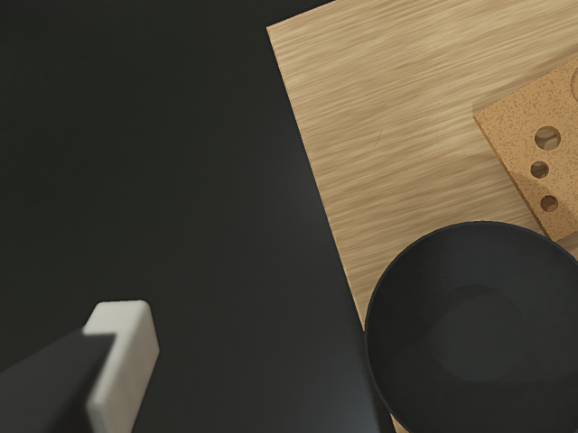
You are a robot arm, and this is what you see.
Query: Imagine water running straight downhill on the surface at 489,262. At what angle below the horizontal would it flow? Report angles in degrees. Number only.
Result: 32
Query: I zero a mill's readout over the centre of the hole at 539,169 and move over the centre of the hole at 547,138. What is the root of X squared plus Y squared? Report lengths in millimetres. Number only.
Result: 27
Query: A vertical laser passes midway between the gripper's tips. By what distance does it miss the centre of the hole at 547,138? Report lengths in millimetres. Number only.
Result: 165
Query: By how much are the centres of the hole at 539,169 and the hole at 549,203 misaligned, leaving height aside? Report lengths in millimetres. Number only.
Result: 29
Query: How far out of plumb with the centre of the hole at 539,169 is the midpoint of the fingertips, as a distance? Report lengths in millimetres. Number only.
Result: 142
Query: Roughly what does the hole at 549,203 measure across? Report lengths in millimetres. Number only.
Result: 14
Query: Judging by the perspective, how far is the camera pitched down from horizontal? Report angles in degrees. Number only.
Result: 77
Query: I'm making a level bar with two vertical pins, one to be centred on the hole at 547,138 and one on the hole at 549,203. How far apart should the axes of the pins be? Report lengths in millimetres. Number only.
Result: 54
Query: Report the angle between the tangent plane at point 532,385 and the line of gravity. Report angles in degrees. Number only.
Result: 59
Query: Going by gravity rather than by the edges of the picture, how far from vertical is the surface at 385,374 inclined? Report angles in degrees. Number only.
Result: 33
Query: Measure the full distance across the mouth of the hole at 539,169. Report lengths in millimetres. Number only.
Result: 15
